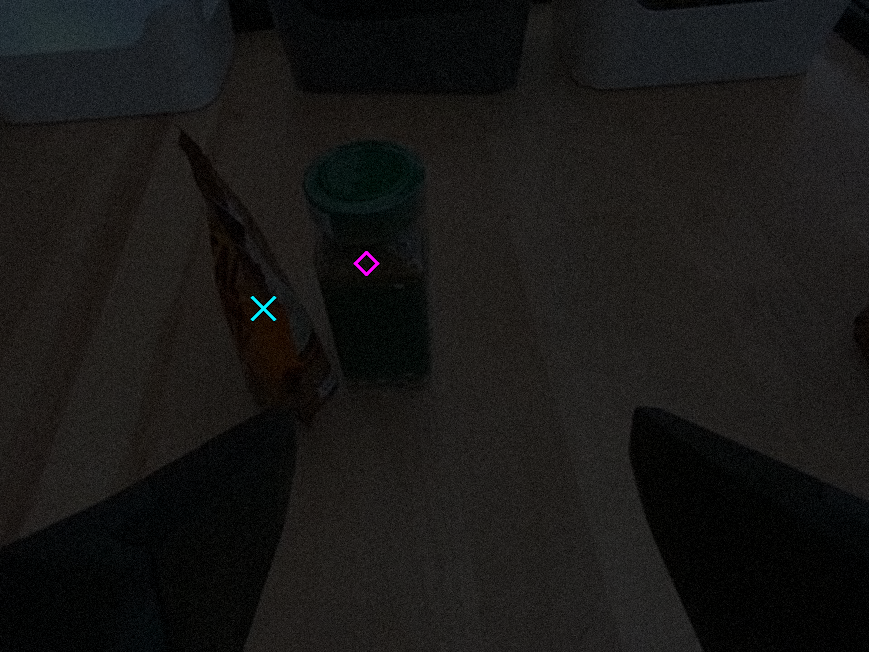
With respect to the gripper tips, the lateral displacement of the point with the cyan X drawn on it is 63 millimetres left.
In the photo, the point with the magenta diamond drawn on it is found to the left of the gripper.
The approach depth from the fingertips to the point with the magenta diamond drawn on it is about 117 millimetres.
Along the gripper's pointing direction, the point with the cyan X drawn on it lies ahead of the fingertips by 106 millimetres.
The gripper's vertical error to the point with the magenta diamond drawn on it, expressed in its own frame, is 1 millimetre up.
